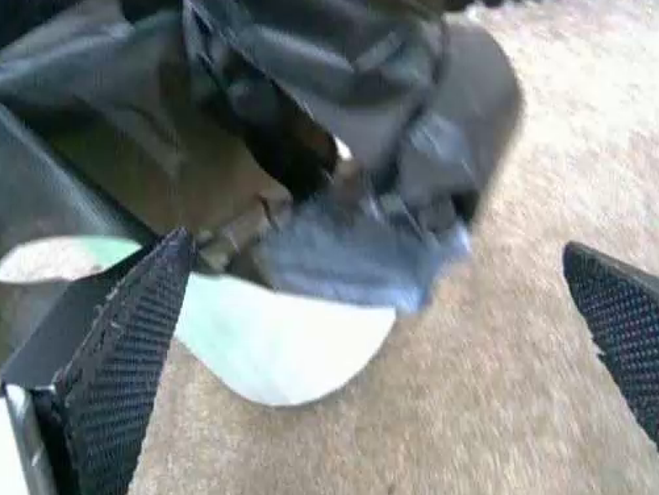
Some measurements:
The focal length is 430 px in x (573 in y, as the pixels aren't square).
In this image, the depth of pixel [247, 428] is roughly 36.2 cm.
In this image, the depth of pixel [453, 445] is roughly 31.5 cm.
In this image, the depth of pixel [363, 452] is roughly 33.0 cm.
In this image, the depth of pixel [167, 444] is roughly 37.0 cm.
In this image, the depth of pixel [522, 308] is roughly 34.7 cm.
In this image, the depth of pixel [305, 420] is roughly 35.4 cm.
